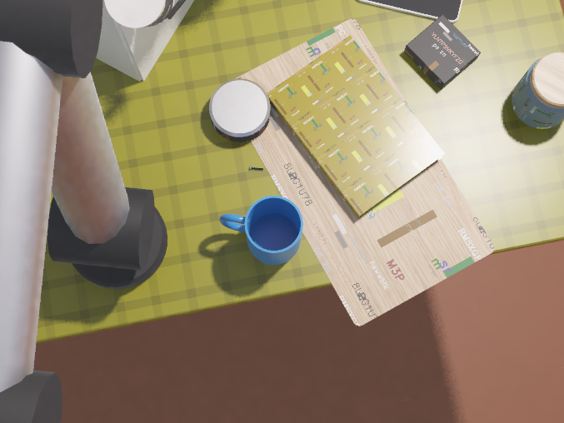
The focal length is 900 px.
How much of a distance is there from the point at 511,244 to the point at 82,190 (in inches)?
23.99

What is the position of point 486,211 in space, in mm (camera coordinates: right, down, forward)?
(284, 1, 1245)

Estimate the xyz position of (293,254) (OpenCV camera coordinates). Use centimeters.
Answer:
(1.6, 5.8, 121.0)

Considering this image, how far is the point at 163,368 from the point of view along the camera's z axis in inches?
81.26

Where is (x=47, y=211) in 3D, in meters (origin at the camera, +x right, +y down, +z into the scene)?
(-0.189, 0.000, 0.720)

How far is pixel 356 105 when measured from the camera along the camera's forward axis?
125.1 cm

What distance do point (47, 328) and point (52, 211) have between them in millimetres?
217

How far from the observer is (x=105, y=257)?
1081 mm

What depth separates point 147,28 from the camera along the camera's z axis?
3.875 ft

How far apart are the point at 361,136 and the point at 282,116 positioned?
0.370 ft

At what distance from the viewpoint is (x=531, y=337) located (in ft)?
6.84

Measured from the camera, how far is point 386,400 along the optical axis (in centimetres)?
205.4

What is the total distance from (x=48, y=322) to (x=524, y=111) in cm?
71.1

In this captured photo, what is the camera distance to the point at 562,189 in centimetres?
125.2

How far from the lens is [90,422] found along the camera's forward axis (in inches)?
80.27

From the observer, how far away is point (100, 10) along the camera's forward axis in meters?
0.75
